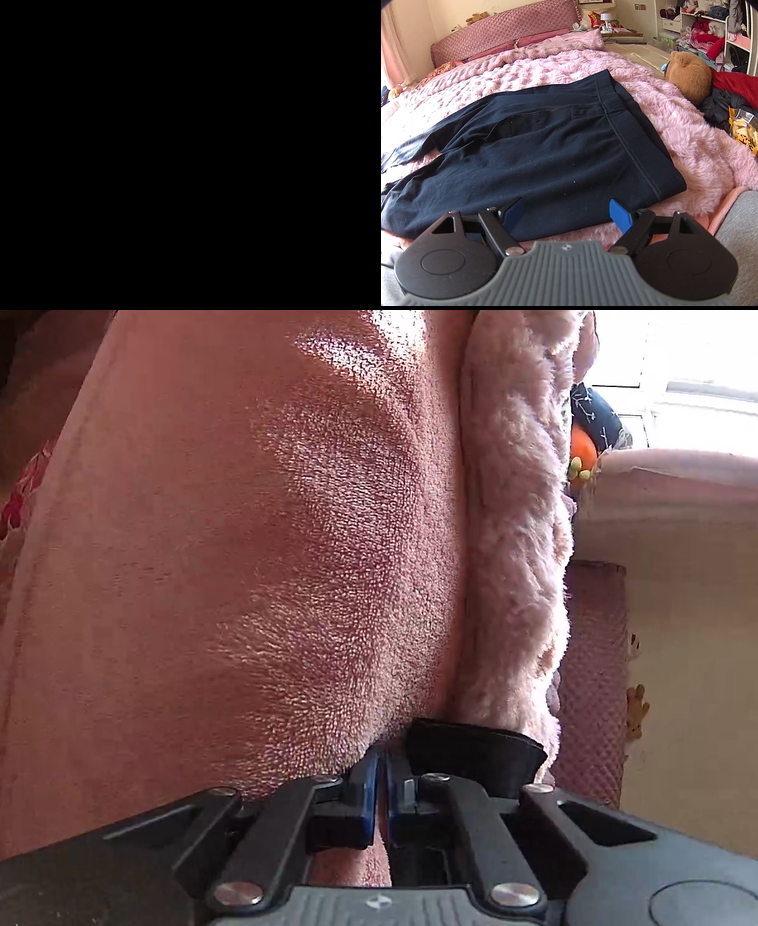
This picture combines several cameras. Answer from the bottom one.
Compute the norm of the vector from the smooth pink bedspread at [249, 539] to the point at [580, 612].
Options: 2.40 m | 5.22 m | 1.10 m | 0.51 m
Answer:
2.40 m
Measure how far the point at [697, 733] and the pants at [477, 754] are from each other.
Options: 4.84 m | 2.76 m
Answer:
2.76 m
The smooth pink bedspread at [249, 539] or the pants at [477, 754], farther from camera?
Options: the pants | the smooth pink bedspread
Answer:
the pants
